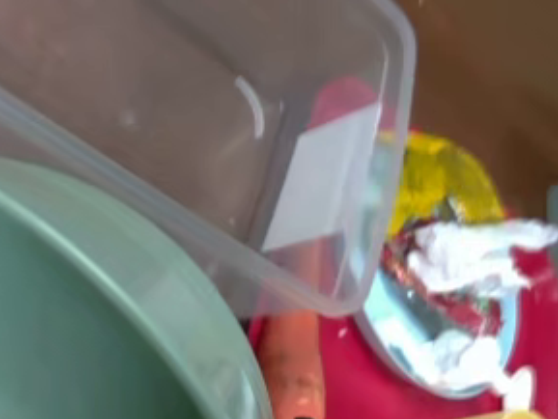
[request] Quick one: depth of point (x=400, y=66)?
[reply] 33.0 cm.
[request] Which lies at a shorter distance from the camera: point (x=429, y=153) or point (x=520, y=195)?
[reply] Point (x=429, y=153).
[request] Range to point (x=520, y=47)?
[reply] 60.6 cm.
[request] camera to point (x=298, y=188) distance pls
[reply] 33.8 cm.
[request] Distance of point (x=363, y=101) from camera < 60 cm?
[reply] Yes.
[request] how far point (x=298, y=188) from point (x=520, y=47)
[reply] 37.8 cm.
